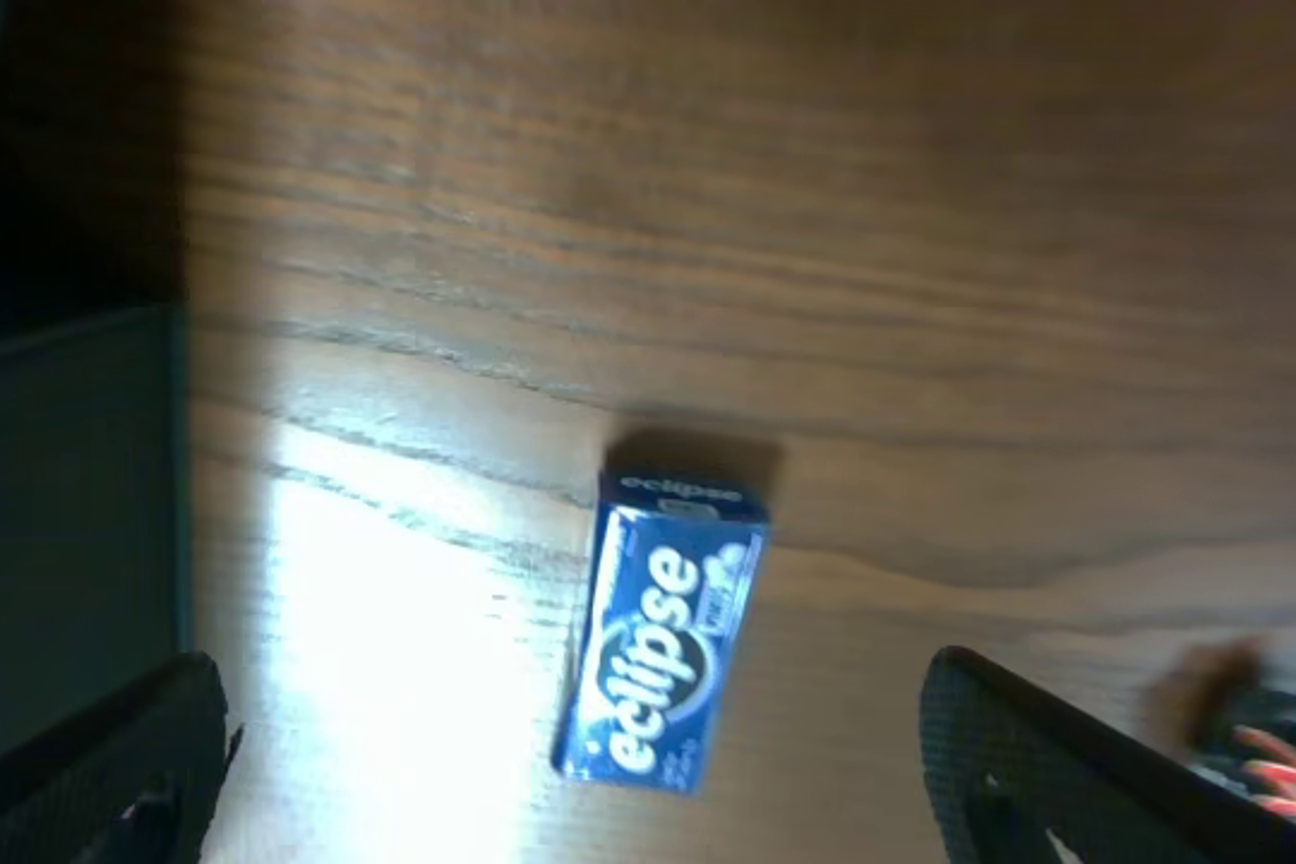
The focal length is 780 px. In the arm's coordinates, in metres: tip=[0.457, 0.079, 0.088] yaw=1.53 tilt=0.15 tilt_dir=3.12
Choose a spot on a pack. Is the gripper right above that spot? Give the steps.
Pack: pixel (670, 637)
Where the gripper would land: (565, 460)
Error right in the image: about 0.024 m
Error up in the image: about -0.035 m
Image right, in the arm's axes = (cos(yaw), sin(yaw)) = (cos(1.53), sin(1.53)) = (0.041, 0.999)
Image up, in the arm's axes = (-sin(yaw), cos(yaw)) = (-0.999, 0.041)
Move = error right * image right + error up * image up = 0.024 * (0.041, 0.999) + (-0.035) * (-0.999, 0.041) = (0.036, 0.023) m
Target = tip + move = (0.457, 0.079) + (0.036, 0.023) = (0.493, 0.102) m
Distance to move = sqrt(0.036^2 + 0.023^2) = 0.043 m
Lined up (within 0.02 m)? 0.043 >= 0.02, so no
